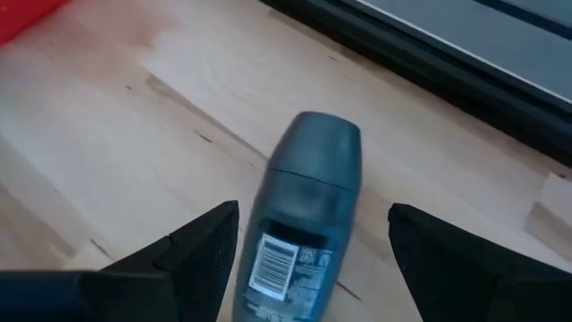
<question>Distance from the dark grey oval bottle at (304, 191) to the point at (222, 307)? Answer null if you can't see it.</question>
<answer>approximately 72 mm</answer>
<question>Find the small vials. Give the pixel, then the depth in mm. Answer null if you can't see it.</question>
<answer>null</answer>
